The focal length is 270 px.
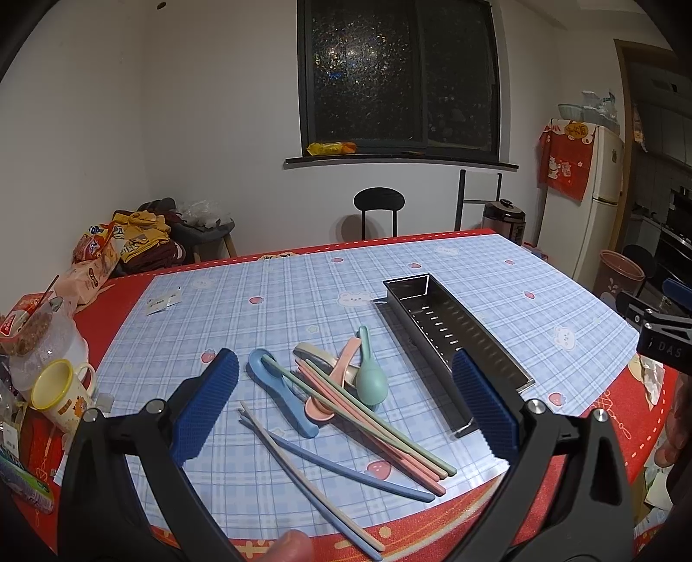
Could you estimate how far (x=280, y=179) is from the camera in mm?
1259

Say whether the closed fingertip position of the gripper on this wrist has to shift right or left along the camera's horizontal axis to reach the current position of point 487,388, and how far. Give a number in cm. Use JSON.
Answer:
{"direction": "right", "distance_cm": 4.7}

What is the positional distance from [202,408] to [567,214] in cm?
212.2

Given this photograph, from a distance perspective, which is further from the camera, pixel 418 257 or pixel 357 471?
pixel 418 257

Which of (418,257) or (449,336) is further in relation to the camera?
(418,257)

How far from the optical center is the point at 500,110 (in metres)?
1.41

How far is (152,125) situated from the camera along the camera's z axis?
91.9 centimetres

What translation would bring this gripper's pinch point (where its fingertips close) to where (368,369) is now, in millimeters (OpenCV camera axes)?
(27, 74, 174)

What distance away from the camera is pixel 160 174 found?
41.35 inches

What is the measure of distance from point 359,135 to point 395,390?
1405 millimetres

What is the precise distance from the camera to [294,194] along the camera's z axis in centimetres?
131.6

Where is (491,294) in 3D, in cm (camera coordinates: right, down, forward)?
(29.2, 3.3, 48.1)

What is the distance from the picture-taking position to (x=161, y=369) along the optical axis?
323 mm

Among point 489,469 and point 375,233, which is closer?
point 489,469

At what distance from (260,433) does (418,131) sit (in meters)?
1.67

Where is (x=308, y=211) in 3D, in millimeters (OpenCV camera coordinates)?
(-202, -354, 1373)

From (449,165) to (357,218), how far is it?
66.8cm

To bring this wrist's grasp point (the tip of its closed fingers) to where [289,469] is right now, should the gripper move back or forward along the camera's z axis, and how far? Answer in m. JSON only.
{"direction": "forward", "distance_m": 0.086}

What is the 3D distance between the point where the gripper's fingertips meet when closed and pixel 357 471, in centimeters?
18.1

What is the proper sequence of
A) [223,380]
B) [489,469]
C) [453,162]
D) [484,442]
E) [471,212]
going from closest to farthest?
[223,380]
[489,469]
[484,442]
[453,162]
[471,212]

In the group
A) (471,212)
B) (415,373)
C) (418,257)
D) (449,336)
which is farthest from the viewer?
(471,212)

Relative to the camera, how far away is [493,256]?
0.64m

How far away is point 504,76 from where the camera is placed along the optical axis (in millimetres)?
1231

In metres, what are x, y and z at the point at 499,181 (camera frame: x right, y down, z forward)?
(1.065, -0.674, 1.553)

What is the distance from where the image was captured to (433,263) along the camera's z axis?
609 millimetres

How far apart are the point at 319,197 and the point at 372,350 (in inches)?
44.34

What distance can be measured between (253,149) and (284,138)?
0.539 feet
